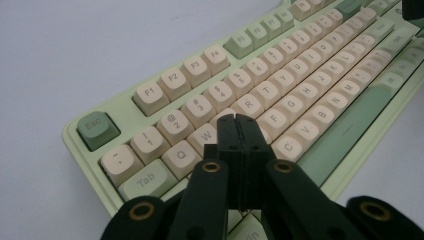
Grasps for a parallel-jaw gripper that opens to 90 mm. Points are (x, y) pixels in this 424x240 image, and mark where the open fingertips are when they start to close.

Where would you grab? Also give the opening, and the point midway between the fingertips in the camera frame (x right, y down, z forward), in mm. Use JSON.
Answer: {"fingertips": [[65, 151], [127, 112]], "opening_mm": 40, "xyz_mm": [-68, 6, 130]}

